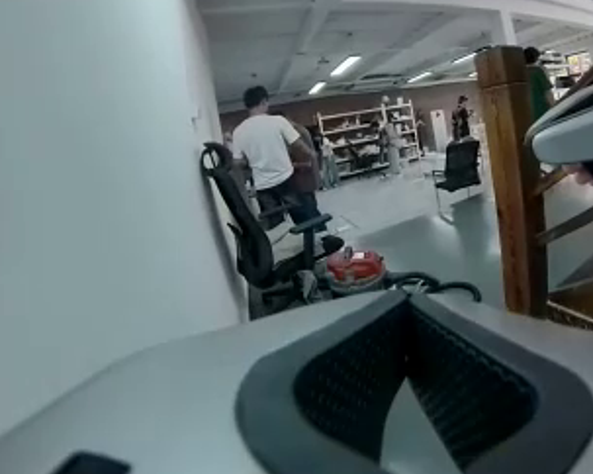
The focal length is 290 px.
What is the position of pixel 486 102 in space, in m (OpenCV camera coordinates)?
(0.735, -0.517, 0.915)

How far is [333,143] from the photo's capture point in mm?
6019

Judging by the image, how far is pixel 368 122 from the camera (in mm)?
5890

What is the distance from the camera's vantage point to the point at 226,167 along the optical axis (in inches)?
62.34

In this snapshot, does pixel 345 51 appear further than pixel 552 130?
Yes

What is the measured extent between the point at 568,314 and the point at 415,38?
14.746ft

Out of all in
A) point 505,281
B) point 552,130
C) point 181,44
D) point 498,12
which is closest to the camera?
point 552,130

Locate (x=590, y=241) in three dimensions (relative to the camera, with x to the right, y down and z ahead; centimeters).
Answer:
(201.0, 18.4, 145.2)

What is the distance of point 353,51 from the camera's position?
426.9cm

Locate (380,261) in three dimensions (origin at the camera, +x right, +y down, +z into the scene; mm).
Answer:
(442, 144, 1590)

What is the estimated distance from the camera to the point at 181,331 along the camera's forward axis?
820 mm

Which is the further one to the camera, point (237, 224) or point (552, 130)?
point (237, 224)

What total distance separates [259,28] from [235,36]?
14.57 inches

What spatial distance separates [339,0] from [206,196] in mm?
2267

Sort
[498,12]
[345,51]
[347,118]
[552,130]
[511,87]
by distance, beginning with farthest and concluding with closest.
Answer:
[347,118], [345,51], [498,12], [511,87], [552,130]

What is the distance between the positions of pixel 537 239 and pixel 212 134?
2.592 metres

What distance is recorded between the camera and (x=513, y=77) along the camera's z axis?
0.783 meters

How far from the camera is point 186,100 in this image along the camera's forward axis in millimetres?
1580

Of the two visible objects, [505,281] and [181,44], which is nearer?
[505,281]

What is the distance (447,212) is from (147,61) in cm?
316.0

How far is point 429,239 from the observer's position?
2586 millimetres

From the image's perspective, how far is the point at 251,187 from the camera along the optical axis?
2.817m

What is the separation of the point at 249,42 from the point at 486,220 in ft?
12.867
